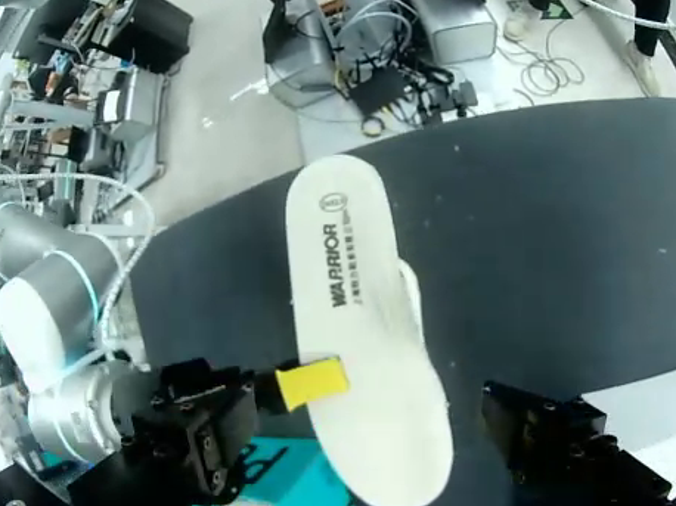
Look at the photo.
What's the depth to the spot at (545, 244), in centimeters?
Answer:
The depth is 29.8 cm.
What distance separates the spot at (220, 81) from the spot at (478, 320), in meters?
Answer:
1.757 m
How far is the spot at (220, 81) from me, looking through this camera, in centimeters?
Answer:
The spot at (220, 81) sits about 147.4 cm away.
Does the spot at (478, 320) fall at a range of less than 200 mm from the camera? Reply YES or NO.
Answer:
NO
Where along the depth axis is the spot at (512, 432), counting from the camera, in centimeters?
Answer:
Roughly 6.7 cm from the viewpoint.
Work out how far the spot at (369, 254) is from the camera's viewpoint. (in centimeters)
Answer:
Roughly 18.3 cm.
